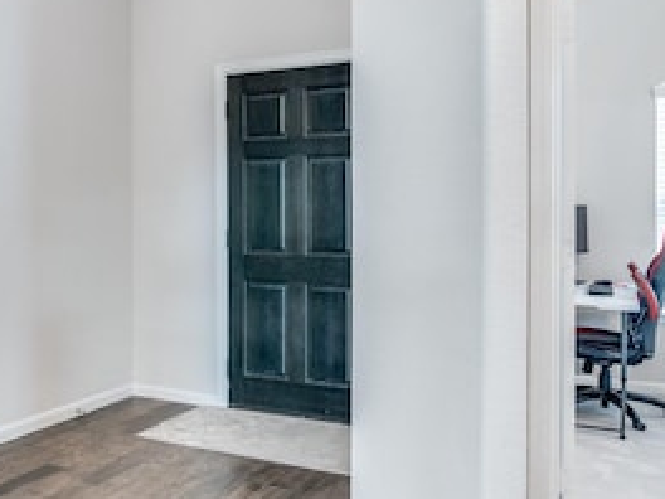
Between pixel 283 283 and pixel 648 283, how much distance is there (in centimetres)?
215

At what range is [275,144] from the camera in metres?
4.74

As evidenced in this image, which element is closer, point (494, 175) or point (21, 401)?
point (494, 175)

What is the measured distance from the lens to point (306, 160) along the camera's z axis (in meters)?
4.69

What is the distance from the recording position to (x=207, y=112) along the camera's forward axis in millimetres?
4860

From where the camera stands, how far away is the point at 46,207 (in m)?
4.20

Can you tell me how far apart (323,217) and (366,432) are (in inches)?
89.3

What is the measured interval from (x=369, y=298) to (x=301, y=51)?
2591 millimetres

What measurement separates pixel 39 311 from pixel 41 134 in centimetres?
101

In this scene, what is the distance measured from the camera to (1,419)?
3877 mm

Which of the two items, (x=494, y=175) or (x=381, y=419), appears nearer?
(x=494, y=175)

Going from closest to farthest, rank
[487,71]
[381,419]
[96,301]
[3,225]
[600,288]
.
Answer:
[487,71]
[381,419]
[3,225]
[96,301]
[600,288]

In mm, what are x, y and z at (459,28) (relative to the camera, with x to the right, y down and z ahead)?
(299, -552, 2015)

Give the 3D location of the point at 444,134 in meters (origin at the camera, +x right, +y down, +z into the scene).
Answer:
(0.27, -0.30, 2.08)

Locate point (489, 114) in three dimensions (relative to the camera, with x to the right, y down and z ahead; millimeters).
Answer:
(353, -323, 1941)

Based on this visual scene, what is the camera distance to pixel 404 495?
7.55 ft

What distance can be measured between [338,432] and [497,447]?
2.61 metres

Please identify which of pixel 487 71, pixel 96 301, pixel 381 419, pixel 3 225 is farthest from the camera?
pixel 96 301

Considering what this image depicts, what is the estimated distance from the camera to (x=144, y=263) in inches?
198

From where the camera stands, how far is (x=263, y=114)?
4.76m

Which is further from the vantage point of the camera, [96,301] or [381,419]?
[96,301]

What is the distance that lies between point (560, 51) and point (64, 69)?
2802 millimetres

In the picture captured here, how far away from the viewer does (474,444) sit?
2.00m
